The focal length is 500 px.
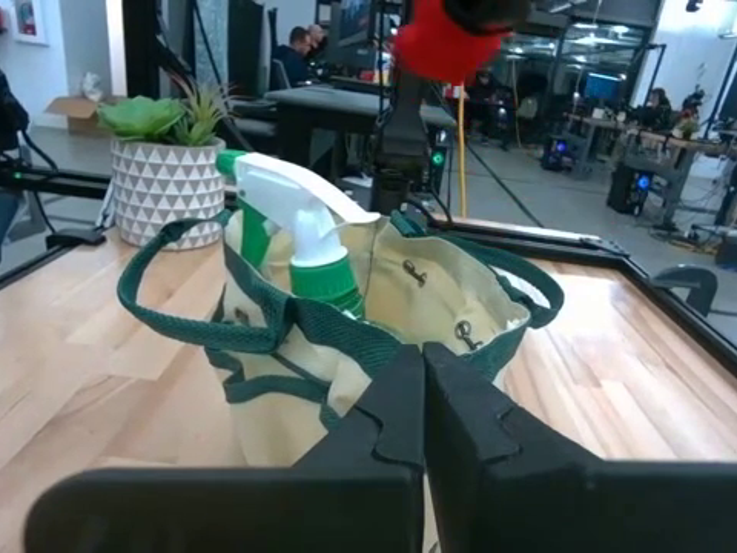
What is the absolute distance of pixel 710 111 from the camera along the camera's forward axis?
4.787 metres

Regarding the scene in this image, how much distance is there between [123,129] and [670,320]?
68.2cm

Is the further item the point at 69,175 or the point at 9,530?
the point at 69,175

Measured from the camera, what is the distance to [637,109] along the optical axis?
5.139 meters

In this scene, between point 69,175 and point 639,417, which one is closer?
point 639,417

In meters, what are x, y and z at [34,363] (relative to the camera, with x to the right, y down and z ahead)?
(-0.252, 0.065, 0.373)

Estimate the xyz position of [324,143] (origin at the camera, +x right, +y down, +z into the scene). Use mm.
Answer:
(-113, -344, 1290)

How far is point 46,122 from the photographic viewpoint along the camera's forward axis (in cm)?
524.5

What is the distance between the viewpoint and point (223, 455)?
312 mm

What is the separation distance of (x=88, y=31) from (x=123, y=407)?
6.267m

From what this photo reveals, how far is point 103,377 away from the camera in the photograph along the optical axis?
368 mm

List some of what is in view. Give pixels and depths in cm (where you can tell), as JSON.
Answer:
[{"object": "spray bottle", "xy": [298, 249], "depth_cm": 22.6}, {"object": "gardening bag", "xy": [462, 331]}]

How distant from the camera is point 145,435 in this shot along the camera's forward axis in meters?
0.319

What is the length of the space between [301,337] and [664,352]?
0.471m

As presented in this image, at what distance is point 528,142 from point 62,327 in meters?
6.217

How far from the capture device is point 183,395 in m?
0.361

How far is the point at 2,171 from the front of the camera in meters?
0.747

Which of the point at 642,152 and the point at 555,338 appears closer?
the point at 555,338
